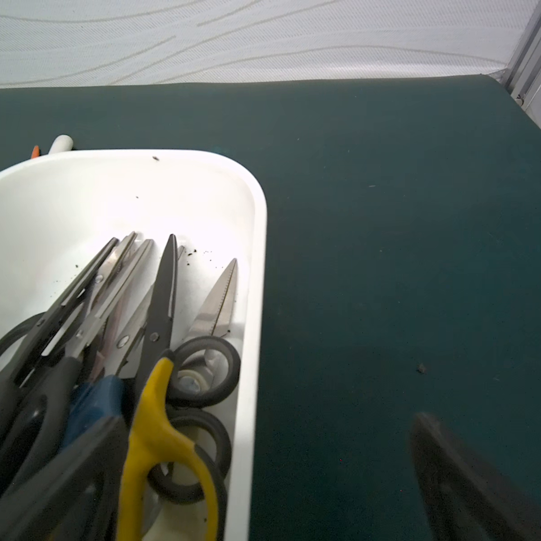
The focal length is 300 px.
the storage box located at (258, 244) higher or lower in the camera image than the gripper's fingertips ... Higher.
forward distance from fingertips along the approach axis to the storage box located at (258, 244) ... 0.066 meters.
